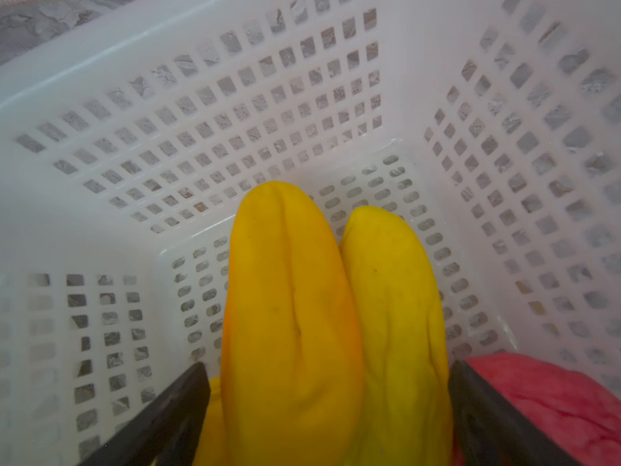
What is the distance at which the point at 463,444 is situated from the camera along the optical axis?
0.271 feet

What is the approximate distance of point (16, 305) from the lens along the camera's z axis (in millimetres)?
118

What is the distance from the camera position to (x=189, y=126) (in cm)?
13.1

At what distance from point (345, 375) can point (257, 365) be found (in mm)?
30

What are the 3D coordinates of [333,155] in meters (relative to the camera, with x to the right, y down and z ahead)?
(0.016, -0.048, 0.171)

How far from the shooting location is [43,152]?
4.61 inches

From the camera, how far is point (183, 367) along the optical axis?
0.547 feet

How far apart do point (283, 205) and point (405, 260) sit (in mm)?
58

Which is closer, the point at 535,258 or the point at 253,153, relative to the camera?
the point at 535,258

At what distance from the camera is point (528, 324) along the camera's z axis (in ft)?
0.43

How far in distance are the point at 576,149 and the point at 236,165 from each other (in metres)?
0.16

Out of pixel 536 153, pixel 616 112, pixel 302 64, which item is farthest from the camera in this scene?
pixel 302 64

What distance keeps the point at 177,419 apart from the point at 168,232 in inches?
4.87

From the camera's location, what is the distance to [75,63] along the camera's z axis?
102mm

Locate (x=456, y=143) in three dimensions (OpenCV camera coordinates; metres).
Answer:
(0.083, -0.048, 0.143)

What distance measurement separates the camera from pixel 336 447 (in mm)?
85

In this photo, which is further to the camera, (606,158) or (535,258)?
(535,258)
